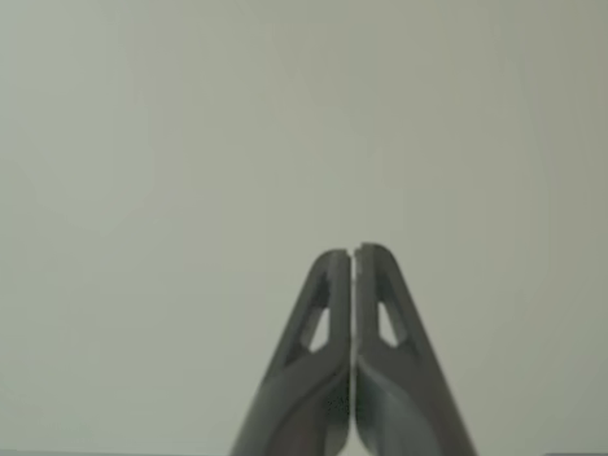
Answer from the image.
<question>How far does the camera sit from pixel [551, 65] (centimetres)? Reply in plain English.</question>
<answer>Relative to the camera, pixel [551, 65] sits at a depth of 66.6 centimeters.</answer>
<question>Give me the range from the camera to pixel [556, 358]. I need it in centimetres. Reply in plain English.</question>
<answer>Pixel [556, 358] lies at roughly 85.4 centimeters from the camera.</answer>
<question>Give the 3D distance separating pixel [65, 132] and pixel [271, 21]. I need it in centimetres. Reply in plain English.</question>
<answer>The distance of pixel [65, 132] from pixel [271, 21] is about 27.4 centimeters.</answer>
